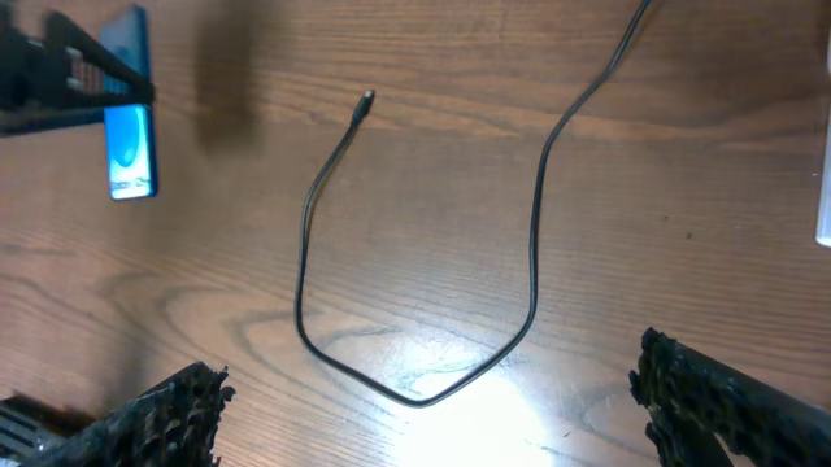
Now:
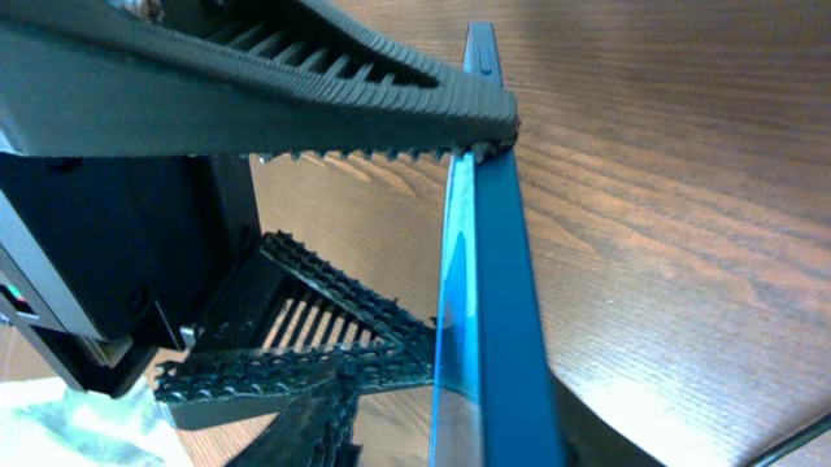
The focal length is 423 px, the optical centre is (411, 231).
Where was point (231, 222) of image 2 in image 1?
out of view
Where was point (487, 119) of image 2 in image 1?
moved
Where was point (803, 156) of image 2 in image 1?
[320, 48]
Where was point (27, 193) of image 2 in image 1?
out of view
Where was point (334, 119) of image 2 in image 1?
moved
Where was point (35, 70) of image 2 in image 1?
out of view
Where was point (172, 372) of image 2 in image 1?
out of view
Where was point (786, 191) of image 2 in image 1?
[316, 66]
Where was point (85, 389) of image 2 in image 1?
out of view
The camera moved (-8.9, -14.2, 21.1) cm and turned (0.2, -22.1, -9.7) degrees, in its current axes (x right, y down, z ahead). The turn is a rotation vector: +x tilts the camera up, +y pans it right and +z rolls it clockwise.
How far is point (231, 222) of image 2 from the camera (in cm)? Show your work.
Match in image 1: out of view, so can't triangulate
Depth by eye ≈ 12.8 cm
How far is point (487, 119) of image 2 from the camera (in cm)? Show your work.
Match in image 1: it moved, so can't triangulate
Depth by eye ≈ 6.9 cm
